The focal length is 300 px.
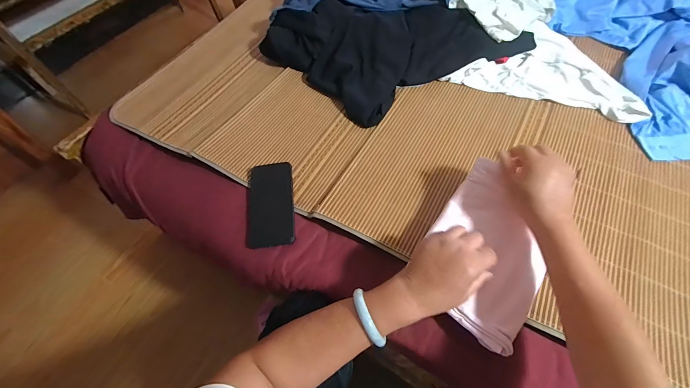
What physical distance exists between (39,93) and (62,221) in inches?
35.28

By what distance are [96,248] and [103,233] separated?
5.6 centimetres

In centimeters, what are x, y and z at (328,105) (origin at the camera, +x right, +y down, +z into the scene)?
(-3.8, -20.5, 70.0)

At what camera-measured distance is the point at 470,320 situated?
41.3 centimetres

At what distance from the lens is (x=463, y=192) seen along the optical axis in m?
0.496

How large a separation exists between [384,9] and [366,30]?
0.107 metres

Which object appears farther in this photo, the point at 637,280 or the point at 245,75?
the point at 245,75

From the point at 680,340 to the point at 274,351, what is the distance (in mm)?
564

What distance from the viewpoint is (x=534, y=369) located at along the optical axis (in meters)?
0.405

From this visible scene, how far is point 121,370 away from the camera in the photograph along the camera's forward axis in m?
0.910

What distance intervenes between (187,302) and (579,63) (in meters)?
1.244

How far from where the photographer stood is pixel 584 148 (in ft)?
1.986

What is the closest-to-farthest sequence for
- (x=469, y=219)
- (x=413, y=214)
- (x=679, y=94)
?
1. (x=469, y=219)
2. (x=413, y=214)
3. (x=679, y=94)

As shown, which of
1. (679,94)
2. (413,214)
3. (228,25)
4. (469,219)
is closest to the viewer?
(469,219)

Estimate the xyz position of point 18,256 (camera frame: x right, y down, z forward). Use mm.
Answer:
(-1158, 221, 1074)

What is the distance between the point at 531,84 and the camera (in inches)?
27.08

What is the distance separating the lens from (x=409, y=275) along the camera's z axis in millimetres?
386

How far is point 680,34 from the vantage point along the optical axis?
0.717 m

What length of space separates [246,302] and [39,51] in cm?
146.0

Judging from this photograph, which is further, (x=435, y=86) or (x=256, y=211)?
(x=435, y=86)

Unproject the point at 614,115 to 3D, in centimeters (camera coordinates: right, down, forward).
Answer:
(56.9, -16.6, 64.0)

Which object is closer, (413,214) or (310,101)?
(413,214)

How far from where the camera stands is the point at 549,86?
26.92 inches
